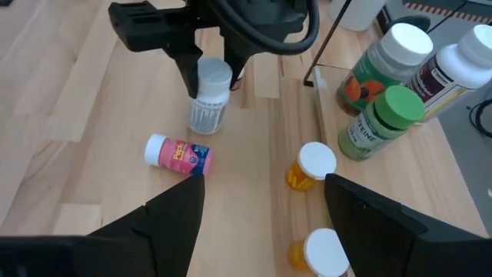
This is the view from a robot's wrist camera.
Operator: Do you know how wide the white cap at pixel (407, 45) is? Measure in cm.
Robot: 4.8 centimeters
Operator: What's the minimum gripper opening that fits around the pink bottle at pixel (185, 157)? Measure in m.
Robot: 0.036 meters
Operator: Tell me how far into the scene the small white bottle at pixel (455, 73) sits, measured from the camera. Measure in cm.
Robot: 28.8 centimeters
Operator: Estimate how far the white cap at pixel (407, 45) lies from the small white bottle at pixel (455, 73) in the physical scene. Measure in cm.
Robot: 7.9 centimeters
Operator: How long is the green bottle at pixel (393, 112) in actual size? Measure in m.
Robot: 0.103 meters
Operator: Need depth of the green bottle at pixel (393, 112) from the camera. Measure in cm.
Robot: 24.3 centimeters
